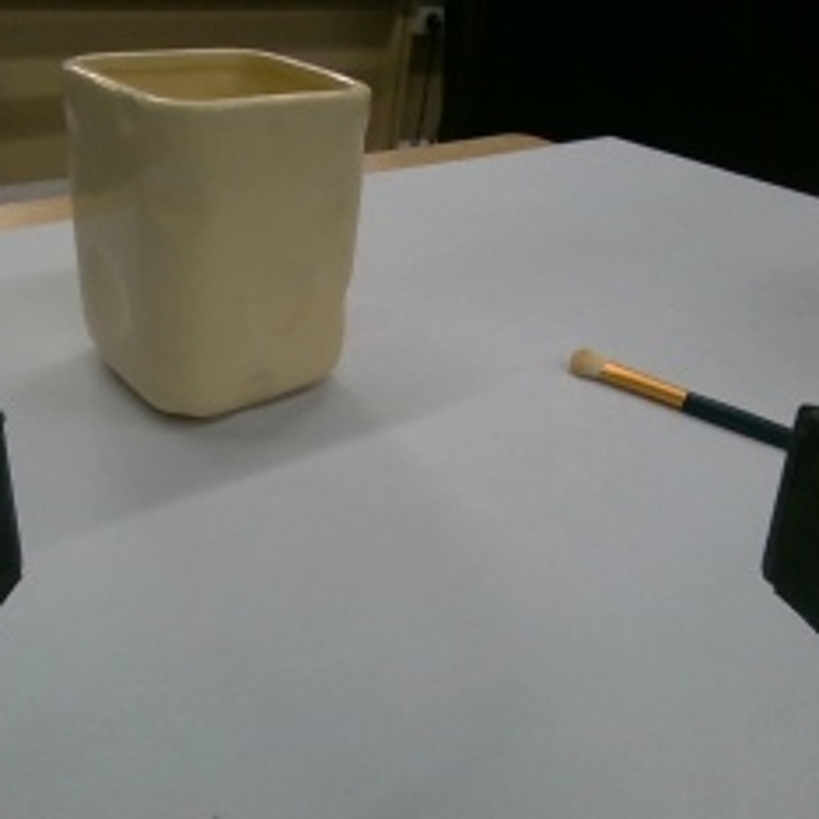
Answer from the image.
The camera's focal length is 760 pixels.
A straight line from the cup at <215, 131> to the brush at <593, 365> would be 190 millimetres long.
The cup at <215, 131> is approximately 99 millimetres in width.
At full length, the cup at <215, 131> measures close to 138 millimetres.
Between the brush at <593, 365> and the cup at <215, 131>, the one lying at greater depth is the brush.
